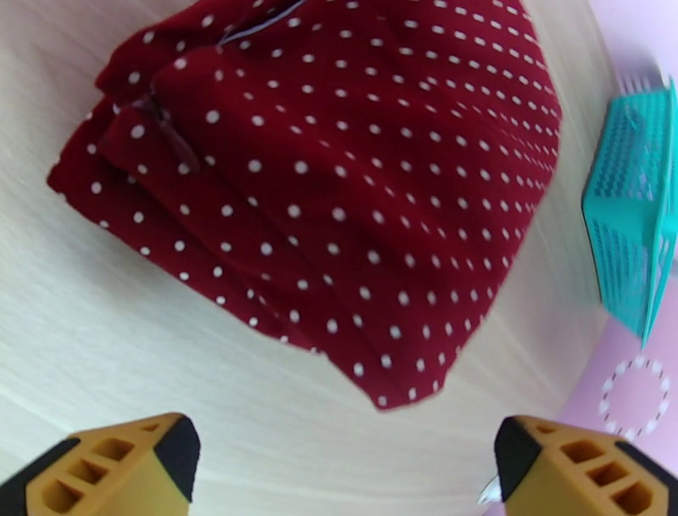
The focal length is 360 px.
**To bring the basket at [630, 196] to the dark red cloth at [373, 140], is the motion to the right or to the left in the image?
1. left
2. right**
1

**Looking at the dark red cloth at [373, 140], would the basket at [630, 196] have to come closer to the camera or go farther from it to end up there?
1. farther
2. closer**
2

